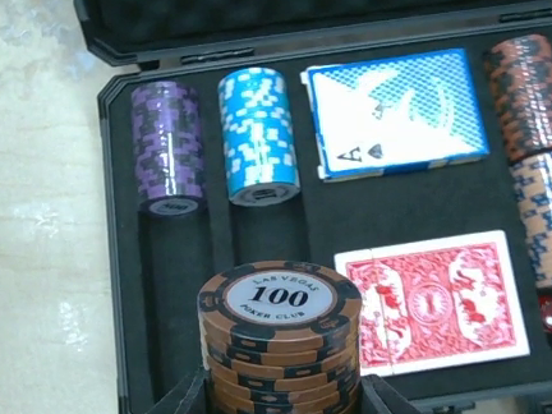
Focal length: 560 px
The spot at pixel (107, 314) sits 35 centimeters from the camera.
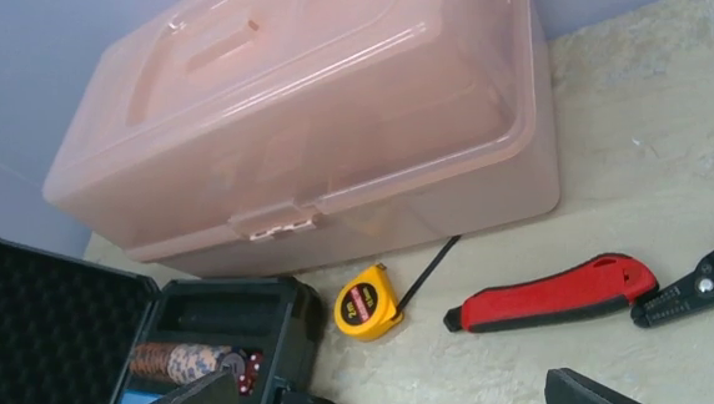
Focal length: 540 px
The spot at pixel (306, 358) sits 48 centimeters from the camera.
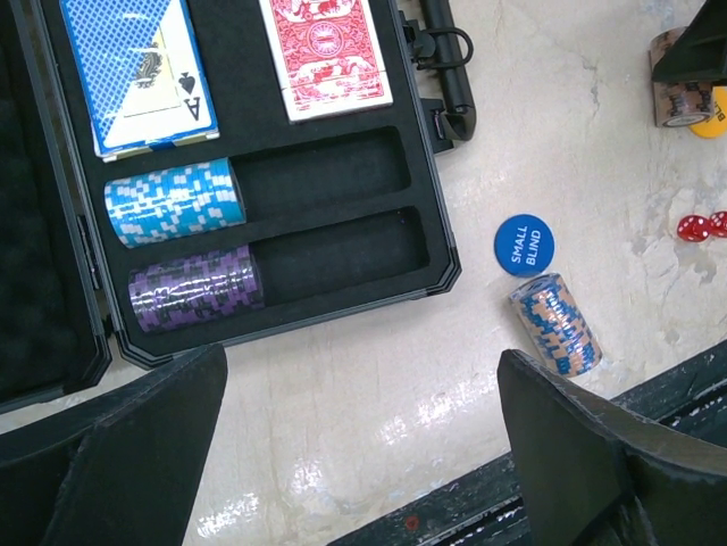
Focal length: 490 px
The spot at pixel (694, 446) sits 7 centimeters from the camera.
